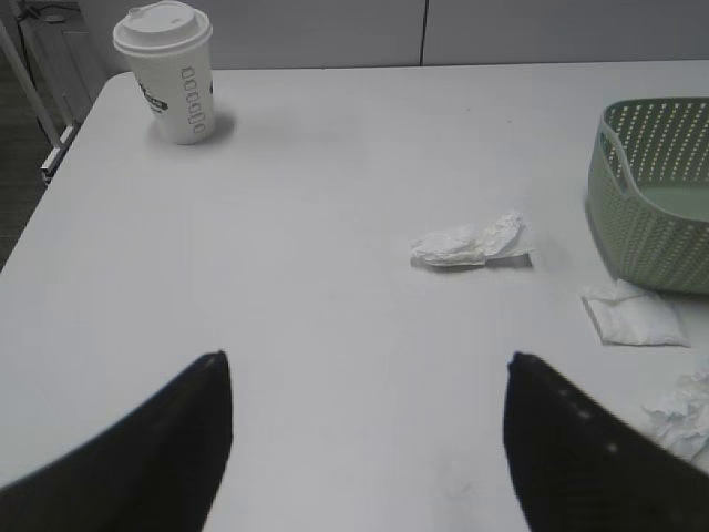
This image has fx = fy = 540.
white paper cup (x, y) = [166, 69]
depth to the spot at [585, 264] = 46.8 centimeters
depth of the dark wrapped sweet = no dark wrapped sweet in view
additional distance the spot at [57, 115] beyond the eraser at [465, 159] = eraser not visible
